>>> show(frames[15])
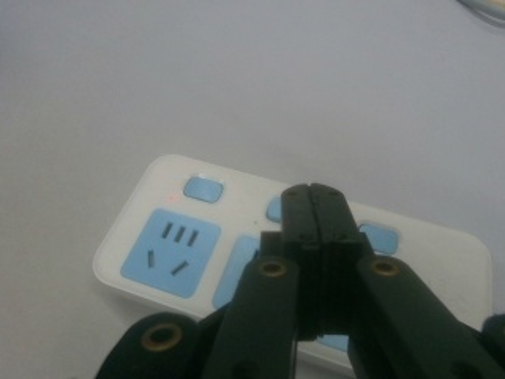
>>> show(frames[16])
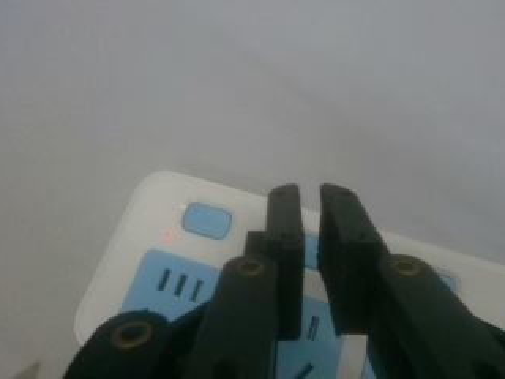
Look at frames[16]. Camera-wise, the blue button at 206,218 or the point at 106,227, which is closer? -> Comparing how far the blue button at 206,218 and the point at 106,227 are from the camera, the nearer is the blue button at 206,218.
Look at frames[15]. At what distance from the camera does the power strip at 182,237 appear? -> Judging by eye, the power strip at 182,237 is 156 mm from the camera.
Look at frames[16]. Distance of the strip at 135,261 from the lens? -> The camera sees the strip at 135,261 at a depth of 129 mm.
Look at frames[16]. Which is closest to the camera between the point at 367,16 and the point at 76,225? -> Of the point at 367,16 and the point at 76,225, the lower depth value goes to the point at 76,225.
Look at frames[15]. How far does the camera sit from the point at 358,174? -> From the lens, the point at 358,174 is about 205 mm away.
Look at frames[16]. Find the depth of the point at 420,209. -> Looking through the camera, the point at 420,209 is about 159 mm away.
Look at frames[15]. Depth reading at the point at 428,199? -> Measured from the camera, the point at 428,199 is 194 mm away.
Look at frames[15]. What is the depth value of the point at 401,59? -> Measured from the camera, the point at 401,59 is 255 mm away.
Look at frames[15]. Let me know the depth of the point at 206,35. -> Relative to the camera, the point at 206,35 sits at a depth of 277 mm.
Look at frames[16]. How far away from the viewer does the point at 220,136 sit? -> Along the camera's viewing axis, the point at 220,136 is 180 mm out.
